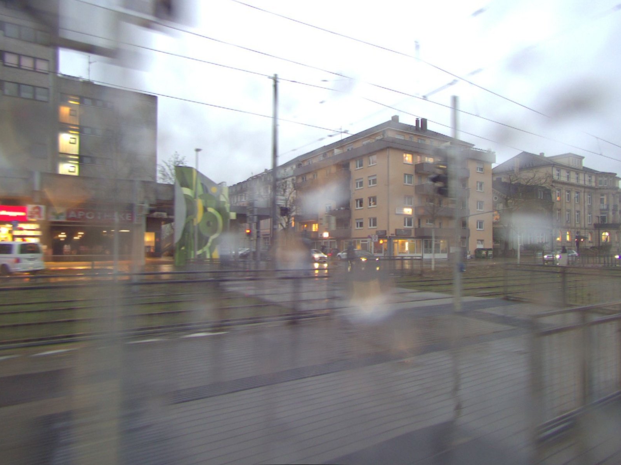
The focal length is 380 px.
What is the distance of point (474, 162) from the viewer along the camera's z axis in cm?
5685

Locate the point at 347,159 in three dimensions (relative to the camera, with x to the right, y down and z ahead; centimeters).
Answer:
(557, -1071, 5811)

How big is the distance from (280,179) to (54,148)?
41899mm

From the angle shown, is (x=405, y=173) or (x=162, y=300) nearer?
(x=162, y=300)

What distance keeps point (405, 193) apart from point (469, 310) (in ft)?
147

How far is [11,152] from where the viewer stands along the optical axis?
3654 centimetres

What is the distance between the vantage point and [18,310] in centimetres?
794

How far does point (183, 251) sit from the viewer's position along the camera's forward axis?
3266cm

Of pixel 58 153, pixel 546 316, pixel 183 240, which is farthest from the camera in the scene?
pixel 58 153

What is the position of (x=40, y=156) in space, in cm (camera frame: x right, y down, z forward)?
(-2696, -731, 3779)

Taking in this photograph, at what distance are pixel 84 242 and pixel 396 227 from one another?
3687 centimetres

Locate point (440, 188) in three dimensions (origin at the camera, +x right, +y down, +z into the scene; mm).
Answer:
(2788, -899, 8235)

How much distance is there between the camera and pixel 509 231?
63.9m

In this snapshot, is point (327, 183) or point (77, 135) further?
point (327, 183)

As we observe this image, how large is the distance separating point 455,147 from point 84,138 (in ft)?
164

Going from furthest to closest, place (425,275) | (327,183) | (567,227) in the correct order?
1. (567,227)
2. (327,183)
3. (425,275)

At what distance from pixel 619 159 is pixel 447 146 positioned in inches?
115

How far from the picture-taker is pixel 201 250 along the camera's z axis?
33.5m

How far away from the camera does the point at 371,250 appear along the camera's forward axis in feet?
172

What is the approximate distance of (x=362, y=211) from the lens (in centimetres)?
5364

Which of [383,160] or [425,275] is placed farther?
[383,160]

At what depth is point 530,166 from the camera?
73.9m

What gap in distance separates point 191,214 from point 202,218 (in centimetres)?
99
